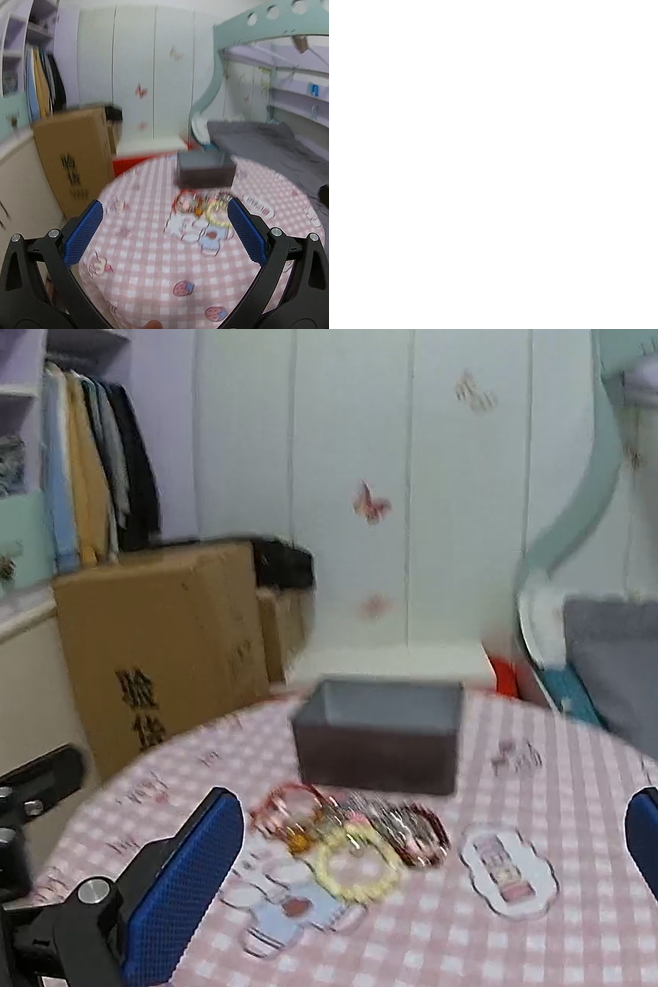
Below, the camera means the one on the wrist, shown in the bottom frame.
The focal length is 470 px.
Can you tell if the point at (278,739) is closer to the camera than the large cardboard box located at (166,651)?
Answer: Yes.
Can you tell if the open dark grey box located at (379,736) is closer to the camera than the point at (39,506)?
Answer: Yes.
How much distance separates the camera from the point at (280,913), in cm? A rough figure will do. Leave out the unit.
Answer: 29
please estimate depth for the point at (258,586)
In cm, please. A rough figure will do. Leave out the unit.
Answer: 138
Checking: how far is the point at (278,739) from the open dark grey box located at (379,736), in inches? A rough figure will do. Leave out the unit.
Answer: 6
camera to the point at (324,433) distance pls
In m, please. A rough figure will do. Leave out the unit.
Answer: 1.46
